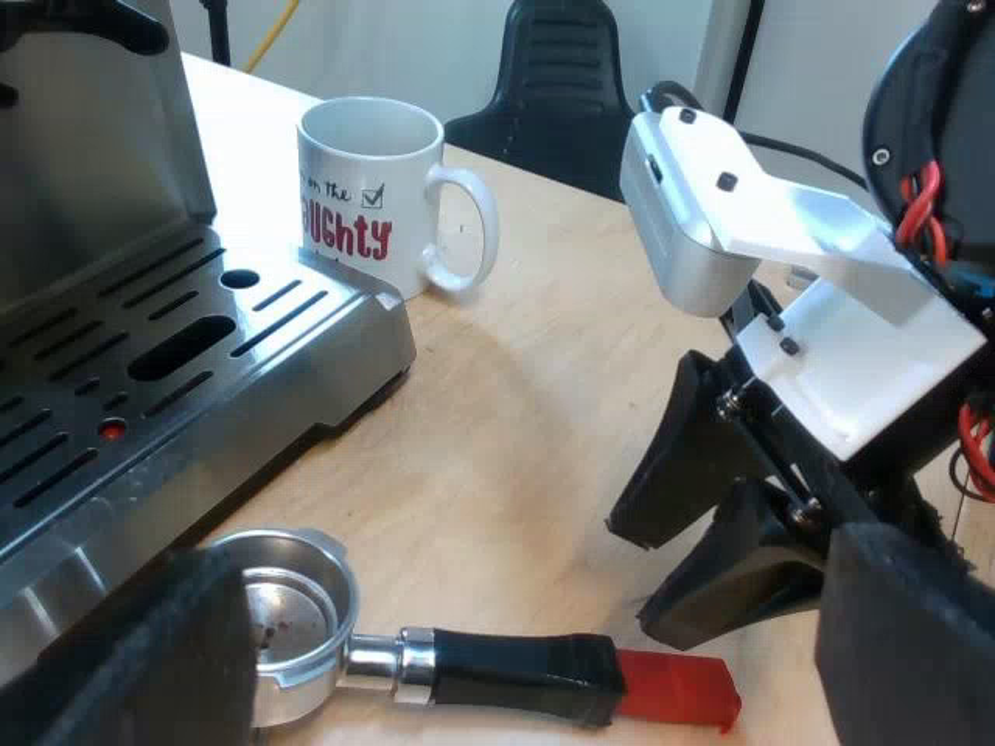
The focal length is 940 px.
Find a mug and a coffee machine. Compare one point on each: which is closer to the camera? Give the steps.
Mug: pixel (375, 188), depth ~ 50.6 cm
Coffee machine: pixel (140, 356), depth ~ 40.7 cm
Comparison: 40.7 < 50.6
Answer: coffee machine
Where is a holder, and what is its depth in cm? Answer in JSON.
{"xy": [296, 614], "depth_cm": 32.6}
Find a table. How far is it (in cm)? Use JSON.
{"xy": [530, 404], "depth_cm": 49.9}
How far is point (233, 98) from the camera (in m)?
0.76
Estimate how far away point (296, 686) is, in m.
0.29
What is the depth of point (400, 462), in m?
0.45
